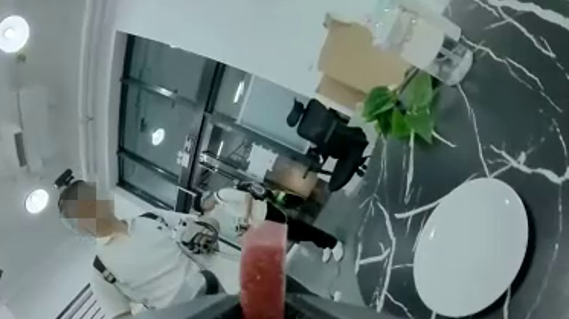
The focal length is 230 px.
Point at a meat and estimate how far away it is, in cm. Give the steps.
Position in the image: (261, 299)
Edge pixels: (240, 302), (285, 303)
Size in the image = sqrt((285 - 240)^2 + (303 - 302)^2) = 45 px
Real size ≈ 1.8 cm
Distance = focal length * real size / size in the image = 230 * 1.8 / 45 = 9.2 cm
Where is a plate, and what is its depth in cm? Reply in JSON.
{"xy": [472, 246], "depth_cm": 18.9}
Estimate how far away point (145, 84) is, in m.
3.815
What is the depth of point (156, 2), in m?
2.860
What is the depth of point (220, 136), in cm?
387.7
